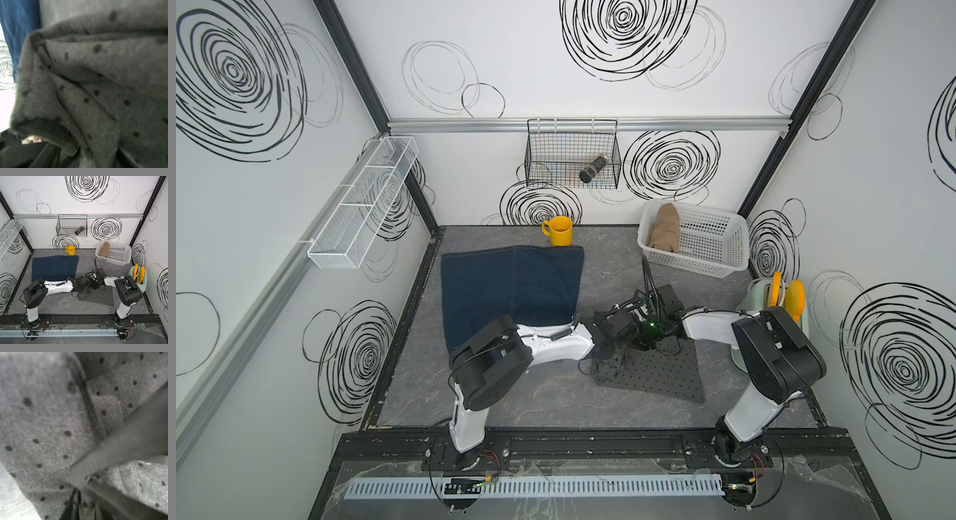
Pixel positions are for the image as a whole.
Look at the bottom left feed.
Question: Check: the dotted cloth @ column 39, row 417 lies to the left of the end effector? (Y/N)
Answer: Y

